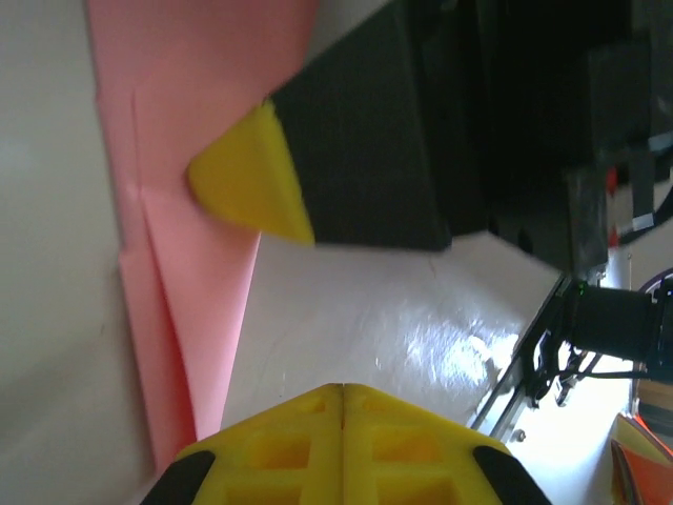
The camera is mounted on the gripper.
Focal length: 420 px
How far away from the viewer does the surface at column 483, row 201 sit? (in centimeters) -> 10.8
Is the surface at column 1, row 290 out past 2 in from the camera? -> yes
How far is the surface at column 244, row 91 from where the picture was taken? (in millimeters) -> 131
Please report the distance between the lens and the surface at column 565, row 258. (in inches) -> 3.4
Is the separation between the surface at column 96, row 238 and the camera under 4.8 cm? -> no
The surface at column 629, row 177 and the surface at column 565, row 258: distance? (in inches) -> 0.8
